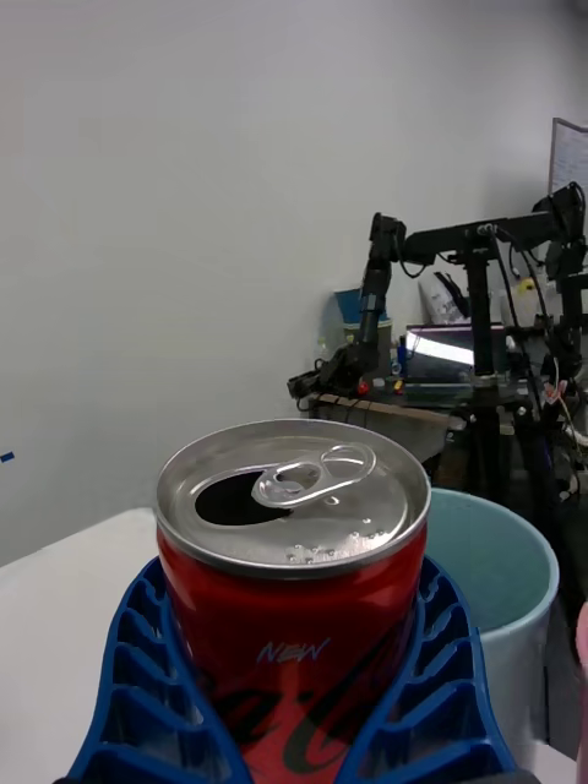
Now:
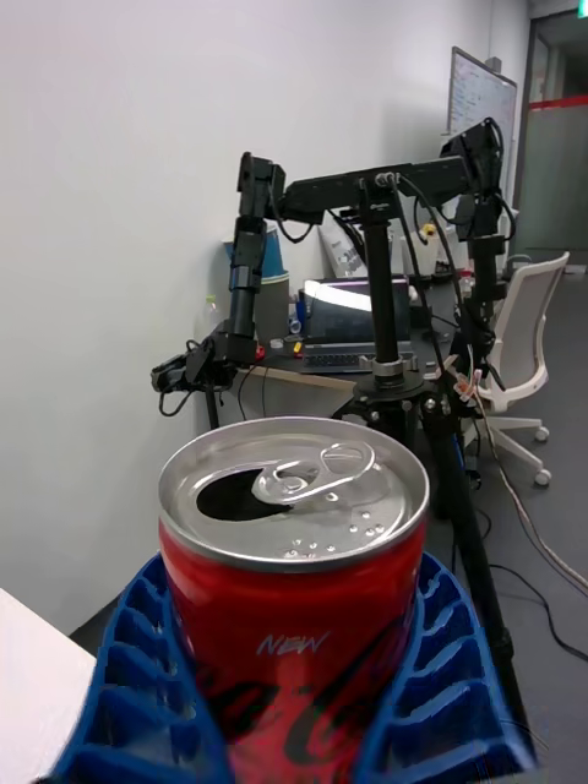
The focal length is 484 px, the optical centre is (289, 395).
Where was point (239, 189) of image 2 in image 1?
[371, 239]
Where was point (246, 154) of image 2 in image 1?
[377, 214]
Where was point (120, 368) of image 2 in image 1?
[243, 394]
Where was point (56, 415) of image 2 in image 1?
[191, 429]
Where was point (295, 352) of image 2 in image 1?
[396, 389]
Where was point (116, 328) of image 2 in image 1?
[243, 360]
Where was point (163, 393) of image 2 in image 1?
[299, 398]
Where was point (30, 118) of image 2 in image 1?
[196, 193]
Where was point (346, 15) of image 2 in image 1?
[450, 99]
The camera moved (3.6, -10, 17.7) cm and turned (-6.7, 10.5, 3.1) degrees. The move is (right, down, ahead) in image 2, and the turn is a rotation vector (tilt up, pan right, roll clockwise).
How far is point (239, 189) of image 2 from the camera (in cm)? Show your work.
Same point in image 1: (371, 239)
Lens distortion: small
Without the rotation = (371, 239) rotated by (6.7, -10.5, -3.1) degrees = (273, 174)
Parallax in x = 273 - 239 = 34 px
Pixels from centre = 273 - 289 = -16 px
Depth = (focal length · move right - pixels from centre · move ahead) / parallax = (484 · 3.6 - (-16) · 17.7) / 34 = (1742.4 - (-283.2)) / 34 = 2025.6 / 34 = 59.6 cm
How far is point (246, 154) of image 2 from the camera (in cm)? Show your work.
Same point in image 1: (377, 214)
Lens distortion: small
Without the rotation = (377, 214) rotated by (6.7, -10.5, -3.1) degrees = (278, 147)
Parallax in x = 278 - 246 = 32 px
Pixels from centre = 278 - 289 = -11 px
Depth = (focal length · move right - pixels from centre · move ahead) / parallax = (484 · 3.6 - (-11) · 17.7) / 32 = (1742.4 - (-194.7)) / 32 = 1937.1 / 32 = 60.5 cm
